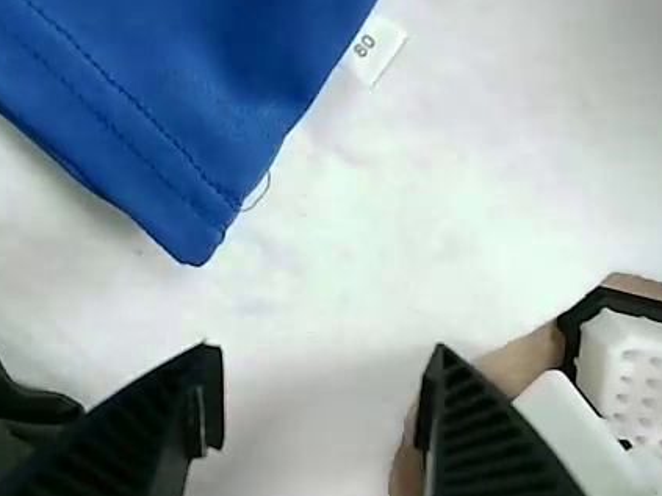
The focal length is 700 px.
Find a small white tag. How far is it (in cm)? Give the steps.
Position in the image: (377, 47)
Edges: (356, 76), (390, 24)
Size in pixels = √((390 − 356)² + (76 − 24)²) = 62 px
True size ≈ 1.4 cm
Depth = focal length × true size ÷ size in pixels = 700 × 1.4 ÷ 62 = 15.8 cm
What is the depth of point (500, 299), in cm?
21.6
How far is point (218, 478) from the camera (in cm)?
24.0
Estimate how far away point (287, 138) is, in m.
0.18
